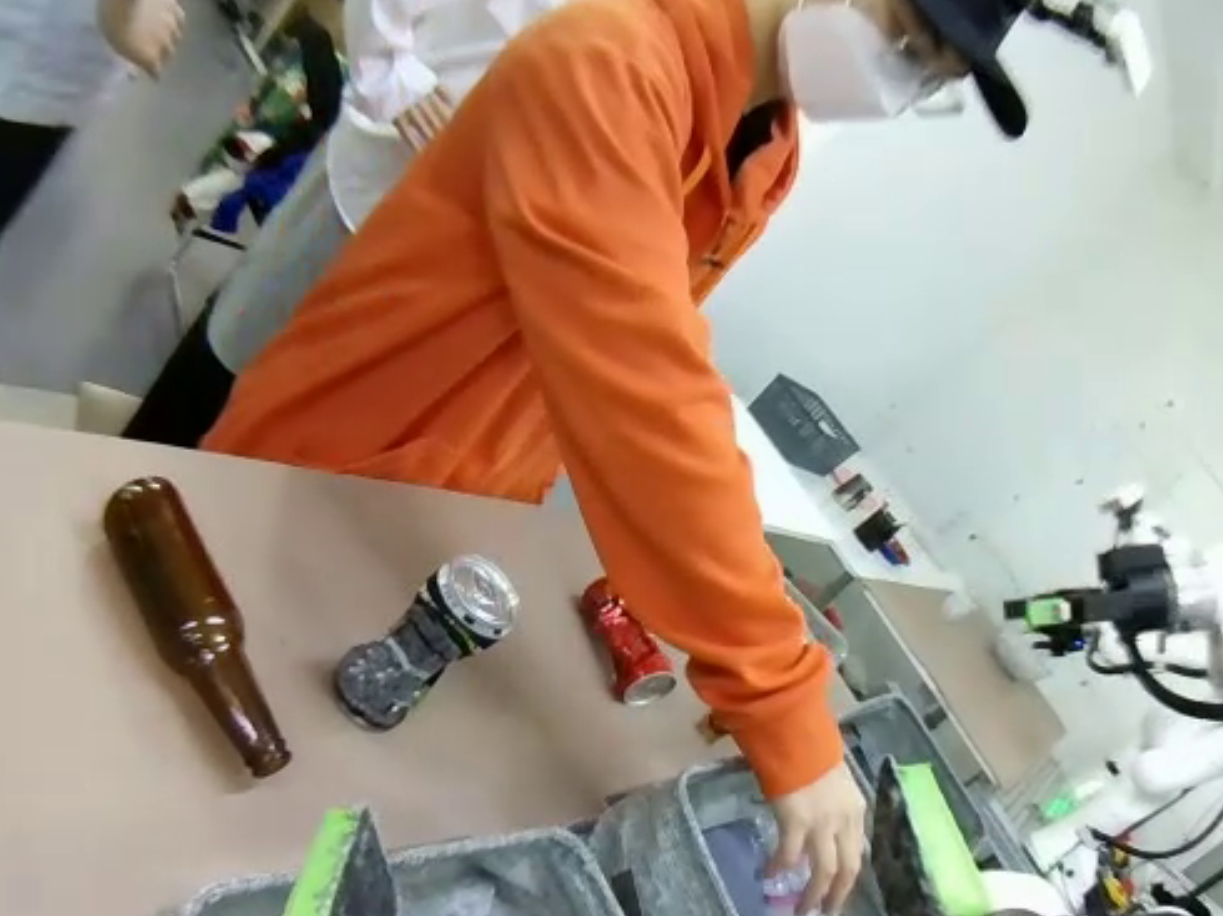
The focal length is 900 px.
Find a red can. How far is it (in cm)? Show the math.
Pixel: (645, 677)
Edges: (602, 577), (651, 700)
Size in the image = √((651 − 602)² + (700 − 577)²) = 132 px
Physical size ≈ 12.6 cm
Distance from the camera = focal length × physical size ÷ size in the image = 900 × 12.6 ÷ 132 = 85.9 cm
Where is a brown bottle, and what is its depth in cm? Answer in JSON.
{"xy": [173, 580], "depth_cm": 48.0}
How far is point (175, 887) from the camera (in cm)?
40.3
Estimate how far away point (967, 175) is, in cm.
237.1
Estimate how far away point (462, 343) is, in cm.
73.4
